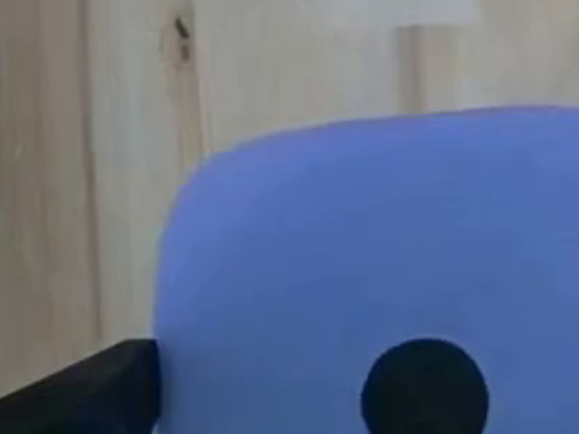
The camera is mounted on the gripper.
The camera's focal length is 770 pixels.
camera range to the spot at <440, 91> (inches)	7.4
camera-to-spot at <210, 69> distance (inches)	7.7
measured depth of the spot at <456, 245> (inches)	3.9
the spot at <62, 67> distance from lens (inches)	7.8
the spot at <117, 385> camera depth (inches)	3.8
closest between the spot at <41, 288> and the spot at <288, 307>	spot at <288, 307>
